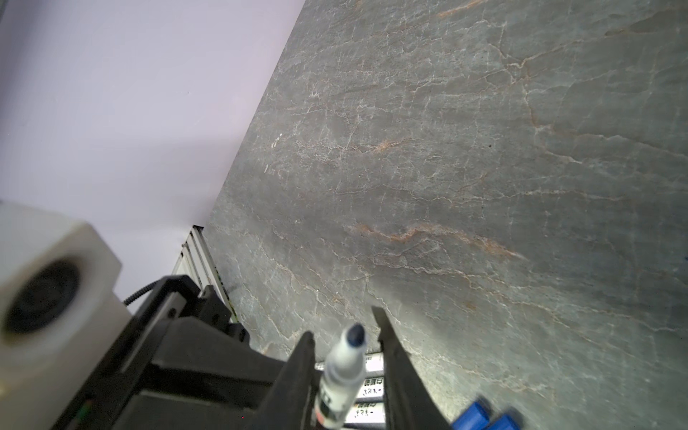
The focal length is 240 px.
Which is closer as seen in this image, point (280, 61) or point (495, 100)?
point (495, 100)

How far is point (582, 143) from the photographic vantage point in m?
0.183

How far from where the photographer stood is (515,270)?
190mm

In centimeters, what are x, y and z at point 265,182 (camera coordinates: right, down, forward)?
(-16.2, -4.5, 47.0)

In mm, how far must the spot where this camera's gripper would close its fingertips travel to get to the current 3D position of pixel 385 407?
36

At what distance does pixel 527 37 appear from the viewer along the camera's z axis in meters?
0.228

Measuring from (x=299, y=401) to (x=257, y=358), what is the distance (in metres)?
0.054

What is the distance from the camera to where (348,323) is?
0.273 metres

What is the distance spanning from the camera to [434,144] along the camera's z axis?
0.261 m

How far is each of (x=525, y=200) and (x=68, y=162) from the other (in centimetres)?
73.5

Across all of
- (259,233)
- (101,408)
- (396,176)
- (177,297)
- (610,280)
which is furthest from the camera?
(259,233)

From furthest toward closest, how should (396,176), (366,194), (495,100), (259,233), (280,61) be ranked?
1. (280,61)
2. (259,233)
3. (366,194)
4. (396,176)
5. (495,100)

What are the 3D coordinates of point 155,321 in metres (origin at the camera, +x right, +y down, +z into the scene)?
(-0.097, 0.054, 0.121)

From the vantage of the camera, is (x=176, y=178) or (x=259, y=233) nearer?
(x=259, y=233)

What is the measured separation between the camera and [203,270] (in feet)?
1.757

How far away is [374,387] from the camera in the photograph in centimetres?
6.9

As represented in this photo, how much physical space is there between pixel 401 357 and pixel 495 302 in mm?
155

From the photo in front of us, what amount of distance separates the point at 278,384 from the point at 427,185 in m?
0.224

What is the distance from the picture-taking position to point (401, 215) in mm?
265

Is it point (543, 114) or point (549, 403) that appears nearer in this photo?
point (549, 403)

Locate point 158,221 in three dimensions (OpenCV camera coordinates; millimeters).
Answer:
(-464, 34, 586)

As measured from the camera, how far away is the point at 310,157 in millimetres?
396

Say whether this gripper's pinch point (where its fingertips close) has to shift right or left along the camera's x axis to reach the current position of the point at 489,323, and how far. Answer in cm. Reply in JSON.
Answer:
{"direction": "right", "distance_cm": 11.3}

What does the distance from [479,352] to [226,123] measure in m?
0.631

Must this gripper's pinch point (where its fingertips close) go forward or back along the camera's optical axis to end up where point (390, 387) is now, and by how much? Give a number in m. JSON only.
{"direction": "back", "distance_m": 0.028}

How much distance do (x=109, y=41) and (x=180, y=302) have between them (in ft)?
1.818

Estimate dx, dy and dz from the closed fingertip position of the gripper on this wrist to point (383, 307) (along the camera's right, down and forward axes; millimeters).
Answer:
(38, 47, 157)
